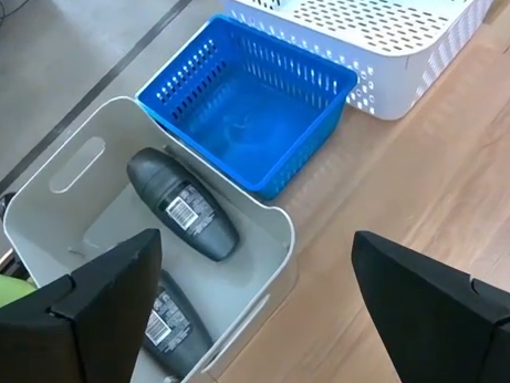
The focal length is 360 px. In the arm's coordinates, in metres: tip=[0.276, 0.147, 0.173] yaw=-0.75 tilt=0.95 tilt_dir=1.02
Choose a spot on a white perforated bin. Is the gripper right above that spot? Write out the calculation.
White perforated bin: pixel (394, 32)
Spot straight below the gripper: (305, 344)
Error right in the picture ≈ 0.112 m
Error up in the picture ≈ 0.248 m
Picture right, in the arm's axes = (cos(yaw), sin(yaw)) = (cos(-0.75), sin(-0.75)) = (0.732, -0.682)
Picture up, in the arm's axes = (-sin(yaw), cos(yaw)) = (0.682, 0.732)
Move = error right × picture right + error up × picture up = 0.112 × (0.732, -0.682) + 0.248 × (0.682, 0.732) = (0.251, 0.105) m
Goal = tip + move = (0.276, 0.147) + (0.251, 0.105) = (0.527, 0.252) m
Distance to move = √(0.251² + 0.105²) = 0.272 m
Lined up (within 0.02 m)? 0.272 ≥ 0.02, so no
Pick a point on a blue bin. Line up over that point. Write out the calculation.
Blue bin: pixel (243, 94)
Spot straight below the gripper: (305, 344)
Error right in the picture ≈ -0.030 m
Error up in the picture ≈ 0.221 m
Picture right, in the arm's axes = (cos(yaw), sin(yaw)) = (cos(-0.75), sin(-0.75)) = (0.732, -0.682)
Picture up, in the arm's axes = (-sin(yaw), cos(yaw)) = (0.682, 0.732)
Move = error right × picture right + error up × picture up = -0.030 × (0.732, -0.682) + 0.221 × (0.682, 0.732) = (0.129, 0.182) m
Goal = tip + move = (0.276, 0.147) + (0.129, 0.182) = (0.405, 0.329) m
Distance to move = √(0.129² + 0.182²) = 0.223 m
Lined up before the move (within 0.02 m)? 0.223 ≥ 0.02, so no
